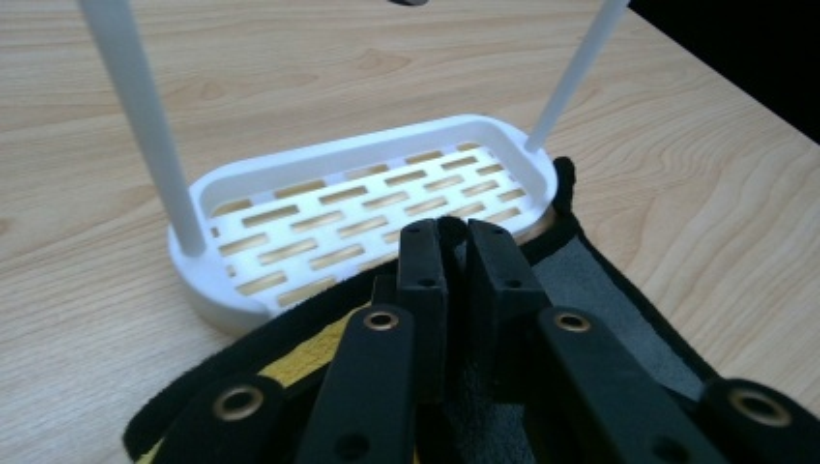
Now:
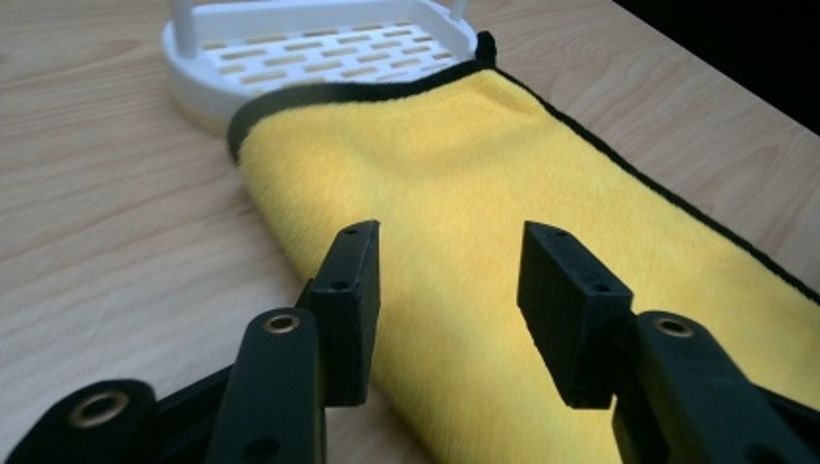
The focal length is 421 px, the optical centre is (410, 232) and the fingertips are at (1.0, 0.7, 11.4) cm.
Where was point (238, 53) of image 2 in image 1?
[264, 214]
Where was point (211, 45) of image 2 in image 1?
[233, 205]
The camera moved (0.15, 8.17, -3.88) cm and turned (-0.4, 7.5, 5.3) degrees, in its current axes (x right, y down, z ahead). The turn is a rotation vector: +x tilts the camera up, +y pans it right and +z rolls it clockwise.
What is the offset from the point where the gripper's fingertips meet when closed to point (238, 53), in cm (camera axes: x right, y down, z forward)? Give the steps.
Match in image 1: (264, 214)
Lens distortion: small
With the camera's turn undone = (264, 214) rotated by (0.4, -7.5, -5.3) degrees = (198, 227)
Shift in y = 227 − 53 = 174 px
Pixels from centre = 227 − 232 = -5 px
Depth = (focal length × move down − pixels from centre × move ahead) ÷ shift = (421 × 8.17 − (-5) × (-3.88)) ÷ 174 = (3439.57 − 19.4) ÷ 174 = 3420.17 ÷ 174 = 19.7 cm
Right of the camera = (x − centre x) × depth ÷ focal length = (238 − 410) × 19.7 ÷ 421 = -8.0 cm
Down from the camera = (y − centre y) × depth ÷ focal length = (53 − 232) × 19.7 ÷ 421 = -8.4 cm
Offset = (right, down, depth) − fingertips = (-8.0, -8.4, 19.7) − (1.0, 0.7, 11.4) = (-9.0, -9.1, 8.3) cm
Between the fingers? no
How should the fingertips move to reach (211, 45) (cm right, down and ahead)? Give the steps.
Match in image 1: (233, 205)
Lens distortion: small
With the camera's turn undone = (233, 205) rotated by (0.4, -7.5, -5.3) degrees = (162, 220)
Shift in y = 220 − 45 = 175 px
Pixels from centre = 220 − 232 = -12 px
Depth = (focal length × move down − pixels from centre × move ahead) ÷ shift = (421 × 8.17 − (-12) × (-3.88)) ÷ 175 = (3439.57 − 46.56) ÷ 175 = 3393.01 ÷ 175 = 19.4 cm
Right of the camera = (x − centre x) × depth ÷ focal length = (211 − 410) × 19.4 ÷ 421 = -9.2 cm
Down from the camera = (y − centre y) × depth ÷ focal length = (45 − 232) × 19.4 ÷ 421 = -8.6 cm
Offset = (right, down, depth) − fingertips = (-9.2, -8.6, 19.4) − (1.0, 0.7, 11.4) = (-10.2, -9.3, 8.0) cm
Between the fingers? no
